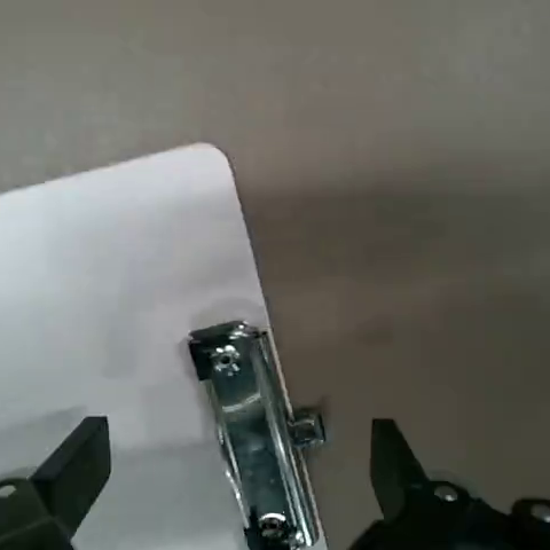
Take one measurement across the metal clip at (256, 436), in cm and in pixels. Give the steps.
Physical size ≈ 3.9 cm
Endpoints: (221, 447), (320, 418)
Size in the image = √((320 − 221)² + (447 − 418)²) = 103 px
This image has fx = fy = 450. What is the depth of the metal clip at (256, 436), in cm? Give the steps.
Depth = focal length × physical size ÷ size in the image = 450 × 3.9 ÷ 103 = 17.0 cm
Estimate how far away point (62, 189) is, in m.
0.150
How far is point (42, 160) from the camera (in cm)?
14.8
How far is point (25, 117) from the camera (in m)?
0.145
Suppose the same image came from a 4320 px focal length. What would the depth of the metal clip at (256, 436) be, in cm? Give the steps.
Depth = focal length × physical size ÷ size in the image = 4320 × 3.9 ÷ 103 = 163.6 cm
